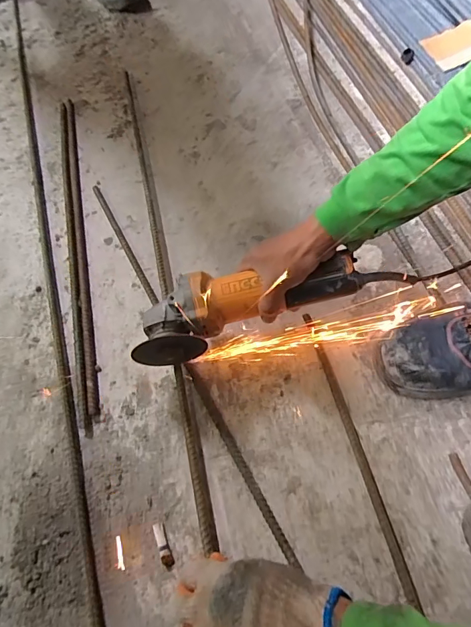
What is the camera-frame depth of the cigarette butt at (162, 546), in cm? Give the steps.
Edges: (156, 523), (170, 569)
Physical size parallel to the image plane ≈ 5.3 cm
Apparent size = √((170 − 156)² + (569 − 523)²) = 48 px
Focal length ≈ 410 px
Depth = focal length × physical size / apparent size = 410 × 5.3 / 48 = 45.3 cm
